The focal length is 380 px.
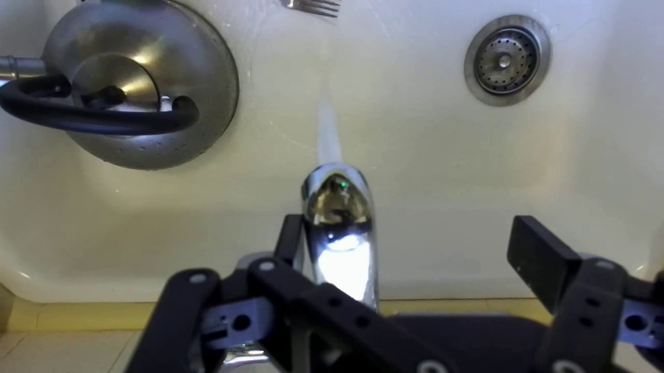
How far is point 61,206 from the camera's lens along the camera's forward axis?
45.5 cm

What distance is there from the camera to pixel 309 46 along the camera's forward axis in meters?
0.470

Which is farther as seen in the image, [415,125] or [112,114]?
[415,125]

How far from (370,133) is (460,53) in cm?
15.1

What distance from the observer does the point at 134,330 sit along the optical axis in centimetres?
39.6

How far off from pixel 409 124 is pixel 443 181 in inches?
3.79

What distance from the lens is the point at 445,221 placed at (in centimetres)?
51.4

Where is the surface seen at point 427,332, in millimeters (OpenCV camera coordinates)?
(22, 34, 89)

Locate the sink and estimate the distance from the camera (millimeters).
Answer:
(440, 155), 527 millimeters

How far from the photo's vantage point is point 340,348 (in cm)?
8.0

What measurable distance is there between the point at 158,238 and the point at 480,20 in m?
0.483

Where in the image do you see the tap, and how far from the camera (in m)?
[341, 228], 0.150 m

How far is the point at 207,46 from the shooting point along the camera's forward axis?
408mm

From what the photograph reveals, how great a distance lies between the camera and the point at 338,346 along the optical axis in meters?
0.081

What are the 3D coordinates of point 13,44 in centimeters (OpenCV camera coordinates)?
(-32.7, -14.6, 38.7)

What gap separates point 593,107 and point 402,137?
0.792 feet

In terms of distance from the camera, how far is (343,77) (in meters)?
0.486

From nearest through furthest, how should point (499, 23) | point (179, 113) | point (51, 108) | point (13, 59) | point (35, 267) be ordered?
1. point (51, 108)
2. point (179, 113)
3. point (13, 59)
4. point (35, 267)
5. point (499, 23)

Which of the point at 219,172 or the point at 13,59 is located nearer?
the point at 13,59
